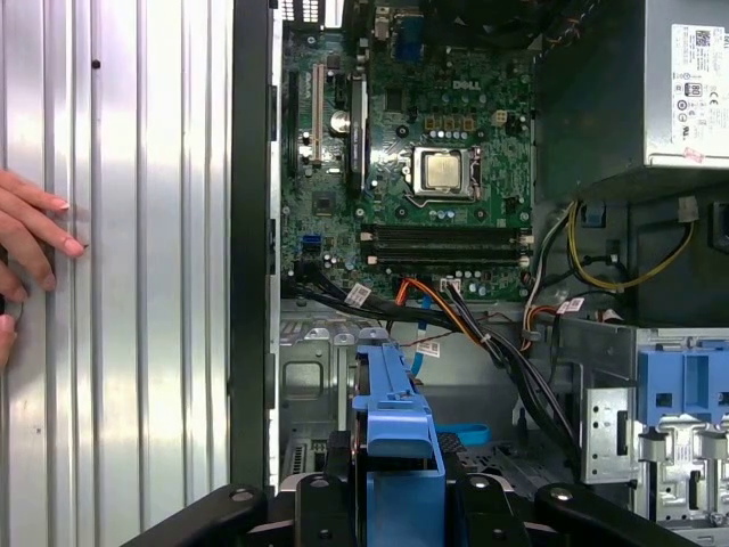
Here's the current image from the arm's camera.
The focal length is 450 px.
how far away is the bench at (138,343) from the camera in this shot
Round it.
From the lens, the bench at (138,343) is about 41 cm away.
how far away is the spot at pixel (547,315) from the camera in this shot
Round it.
From the lens, the spot at pixel (547,315) is about 39 cm away.
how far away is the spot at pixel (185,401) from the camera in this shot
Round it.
From the lens, the spot at pixel (185,401) is about 41 cm away.
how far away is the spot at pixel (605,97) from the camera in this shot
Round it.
From the lens, the spot at pixel (605,97) is about 33 cm away.
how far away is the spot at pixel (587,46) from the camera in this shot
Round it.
From the lens, the spot at pixel (587,46) is about 35 cm away.
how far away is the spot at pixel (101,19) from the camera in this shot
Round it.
From the lens, the spot at pixel (101,19) is about 41 cm away.
